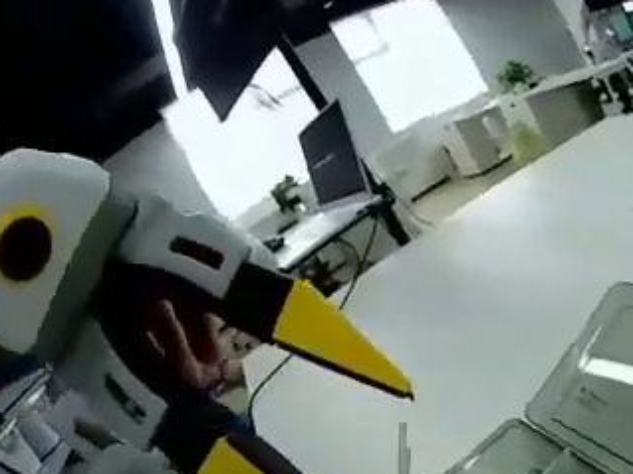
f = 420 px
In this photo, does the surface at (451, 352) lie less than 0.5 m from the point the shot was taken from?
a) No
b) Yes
b) Yes
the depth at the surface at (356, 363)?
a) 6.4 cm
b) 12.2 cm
b) 12.2 cm
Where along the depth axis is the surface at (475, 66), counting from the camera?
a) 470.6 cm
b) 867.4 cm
a) 470.6 cm
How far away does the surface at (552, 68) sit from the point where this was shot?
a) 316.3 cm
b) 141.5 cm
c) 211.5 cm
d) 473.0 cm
d) 473.0 cm
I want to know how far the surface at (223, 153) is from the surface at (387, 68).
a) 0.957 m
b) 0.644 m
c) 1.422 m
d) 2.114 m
d) 2.114 m
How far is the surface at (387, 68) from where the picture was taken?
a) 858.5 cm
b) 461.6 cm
b) 461.6 cm
